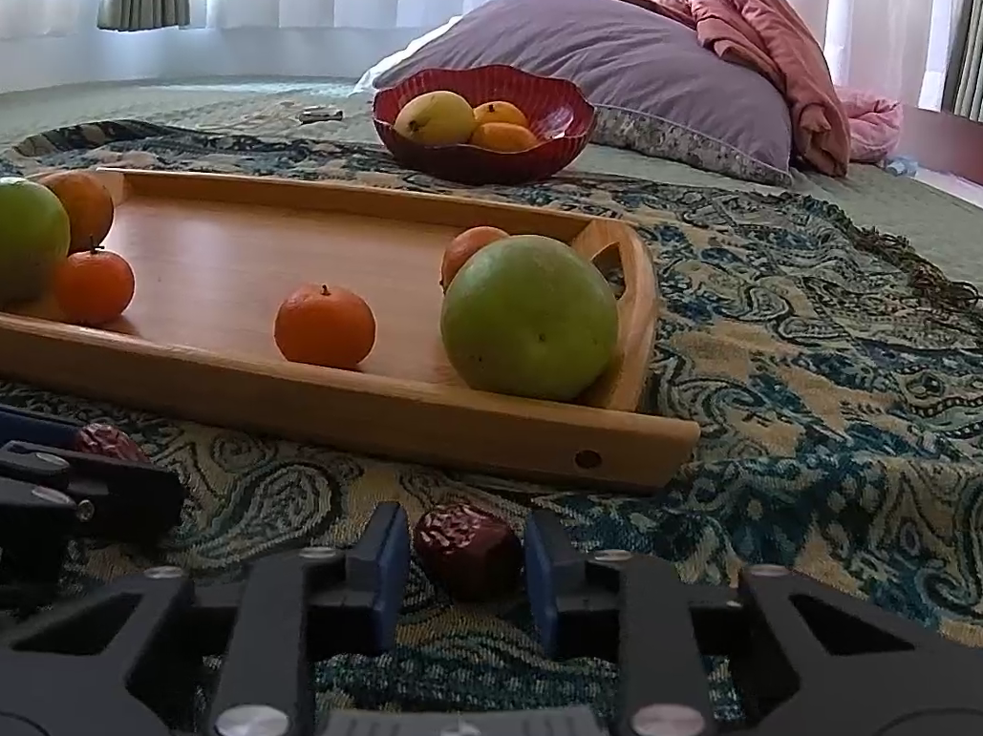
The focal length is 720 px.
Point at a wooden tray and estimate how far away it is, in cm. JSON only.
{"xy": [214, 249], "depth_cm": 36.0}
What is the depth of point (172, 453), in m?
0.205
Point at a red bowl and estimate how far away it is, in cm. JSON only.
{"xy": [559, 115], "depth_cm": 68.2}
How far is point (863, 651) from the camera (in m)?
0.070
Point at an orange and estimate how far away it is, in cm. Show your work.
Location: (326, 323)
Edges: (275, 318), (374, 332)
Apparent size = √((374 - 275)² + (332 - 318)²) = 100 px
True size ≈ 3.6 cm
Depth = focal length · true size / apparent size = 720 · 3.6 / 100 = 25.9 cm
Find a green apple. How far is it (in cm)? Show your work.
Location: (527, 314)
Edges: (442, 303), (617, 328)
Apparent size = √((617 - 442)² + (328 - 303)²) = 177 px
True size ≈ 5.4 cm
Depth = focal length · true size / apparent size = 720 · 5.4 / 177 = 22.0 cm
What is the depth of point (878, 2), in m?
1.388
